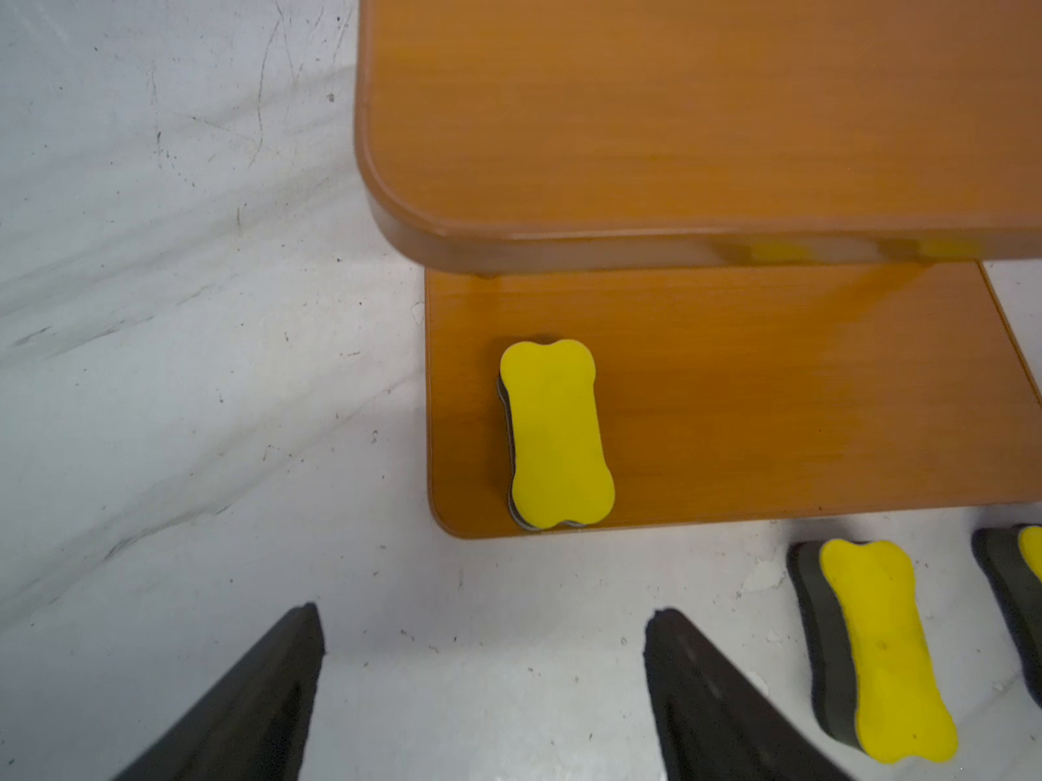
the yellow eraser near (x=563, y=481) major axis length: 6.8 cm
the yellow eraser near (x=563, y=481) depth: 17.0 cm
object width the yellow eraser near (x=563, y=481): 3.6 cm
